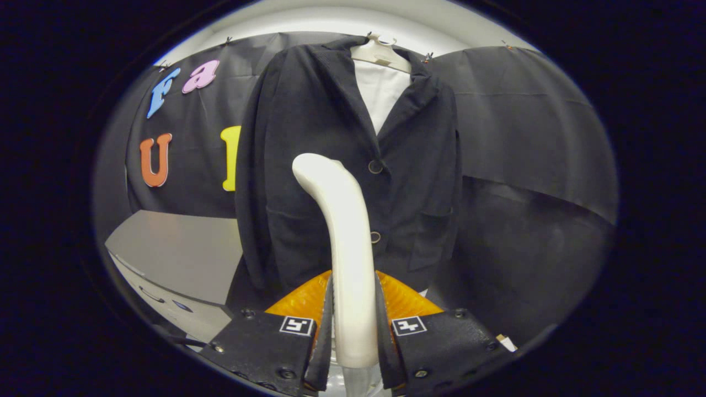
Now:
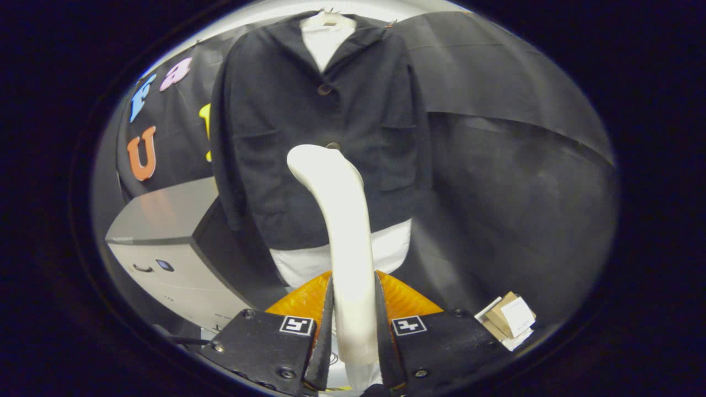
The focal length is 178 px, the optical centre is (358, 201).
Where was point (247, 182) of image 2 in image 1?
[280, 257]
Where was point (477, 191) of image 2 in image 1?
[489, 256]
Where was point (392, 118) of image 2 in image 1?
[434, 203]
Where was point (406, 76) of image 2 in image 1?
[453, 151]
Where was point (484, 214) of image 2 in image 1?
[491, 276]
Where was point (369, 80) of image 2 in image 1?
[420, 158]
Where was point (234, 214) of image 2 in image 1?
[258, 272]
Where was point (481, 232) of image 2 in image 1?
[485, 291]
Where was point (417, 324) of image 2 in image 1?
on the gripper
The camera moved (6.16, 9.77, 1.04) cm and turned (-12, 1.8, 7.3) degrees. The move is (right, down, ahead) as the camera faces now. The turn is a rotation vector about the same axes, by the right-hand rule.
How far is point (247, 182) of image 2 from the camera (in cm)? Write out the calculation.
Same point in image 1: (280, 257)
Lens distortion: too large to triangulate
Depth ≈ 24.7 cm
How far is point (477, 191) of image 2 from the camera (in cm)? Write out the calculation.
Same point in image 1: (489, 256)
Lens distortion: too large to triangulate
Depth ≈ 50.2 cm
